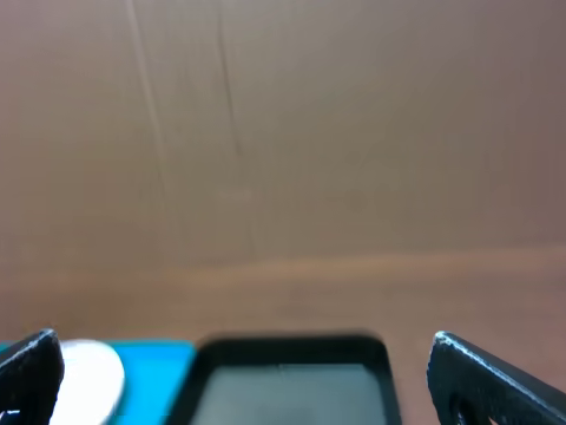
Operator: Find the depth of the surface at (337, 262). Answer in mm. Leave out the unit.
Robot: 620
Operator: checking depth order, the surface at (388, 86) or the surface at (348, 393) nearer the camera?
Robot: surface at (348, 393)
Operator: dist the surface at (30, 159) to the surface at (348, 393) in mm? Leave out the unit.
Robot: 676
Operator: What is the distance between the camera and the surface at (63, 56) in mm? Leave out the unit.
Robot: 606
